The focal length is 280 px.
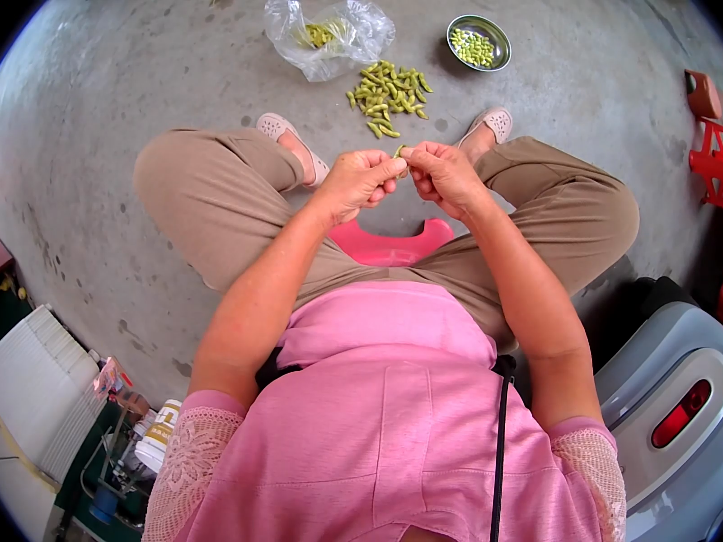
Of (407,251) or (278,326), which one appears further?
(407,251)

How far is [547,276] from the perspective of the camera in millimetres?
254

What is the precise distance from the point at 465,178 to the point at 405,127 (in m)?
0.377

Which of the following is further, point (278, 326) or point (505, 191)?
point (505, 191)

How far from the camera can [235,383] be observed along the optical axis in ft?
0.807

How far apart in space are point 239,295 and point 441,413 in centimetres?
21.5

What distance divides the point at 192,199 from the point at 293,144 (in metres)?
0.330

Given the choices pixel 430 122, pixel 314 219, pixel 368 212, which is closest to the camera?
pixel 314 219

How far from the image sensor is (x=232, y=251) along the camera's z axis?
282 mm

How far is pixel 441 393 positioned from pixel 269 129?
0.588m

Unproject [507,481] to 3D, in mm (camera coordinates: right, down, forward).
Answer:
(100, 144, 131)

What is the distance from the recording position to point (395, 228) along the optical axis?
66.3 cm

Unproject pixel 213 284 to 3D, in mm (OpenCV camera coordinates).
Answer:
(-177, 14, 301)

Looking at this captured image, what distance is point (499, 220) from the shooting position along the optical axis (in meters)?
0.269

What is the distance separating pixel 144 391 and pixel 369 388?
1670mm

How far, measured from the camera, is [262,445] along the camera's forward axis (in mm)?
159

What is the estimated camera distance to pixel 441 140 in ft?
1.864

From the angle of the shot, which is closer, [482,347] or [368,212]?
[482,347]

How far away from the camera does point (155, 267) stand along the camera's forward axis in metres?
0.722

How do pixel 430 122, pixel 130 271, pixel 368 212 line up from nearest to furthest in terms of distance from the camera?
pixel 430 122 < pixel 368 212 < pixel 130 271

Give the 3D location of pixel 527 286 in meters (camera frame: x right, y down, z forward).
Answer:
(0.178, 0.015, 0.261)

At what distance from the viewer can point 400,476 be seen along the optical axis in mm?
147

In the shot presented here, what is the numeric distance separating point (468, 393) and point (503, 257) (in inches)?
6.15
